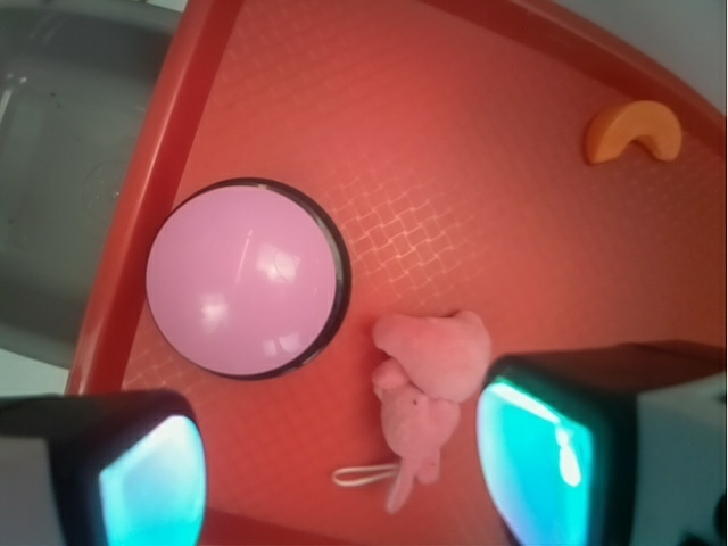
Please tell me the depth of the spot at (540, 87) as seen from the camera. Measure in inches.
Maybe 7.3 inches.
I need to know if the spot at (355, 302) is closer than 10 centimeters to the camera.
no
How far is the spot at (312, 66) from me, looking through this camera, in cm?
I'd say 17.5 centimeters.
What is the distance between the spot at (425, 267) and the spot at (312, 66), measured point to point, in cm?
I'd say 11.0 centimeters.
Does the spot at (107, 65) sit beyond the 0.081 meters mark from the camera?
yes
